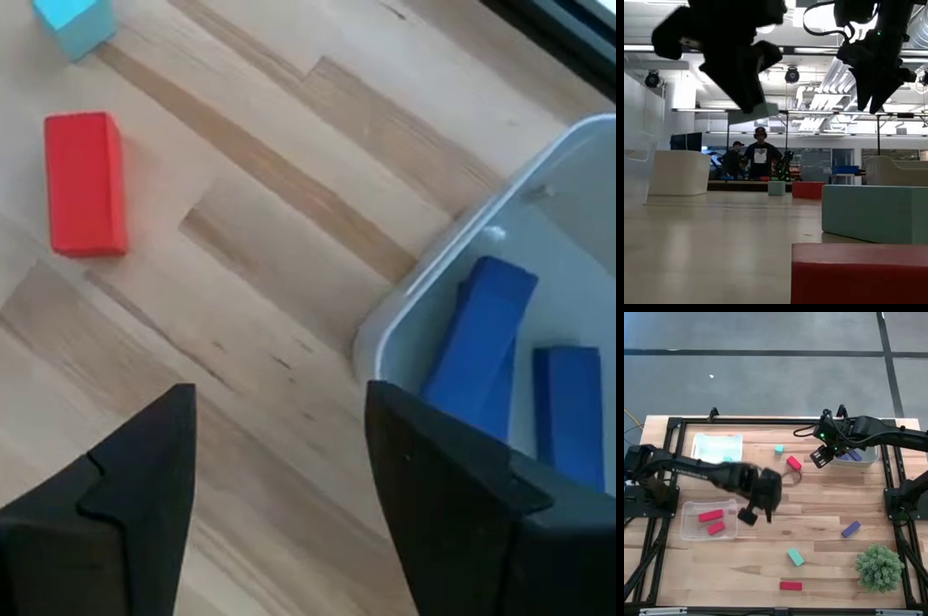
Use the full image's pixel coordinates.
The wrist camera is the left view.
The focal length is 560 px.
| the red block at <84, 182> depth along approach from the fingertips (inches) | 6 |
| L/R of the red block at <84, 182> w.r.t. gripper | left |
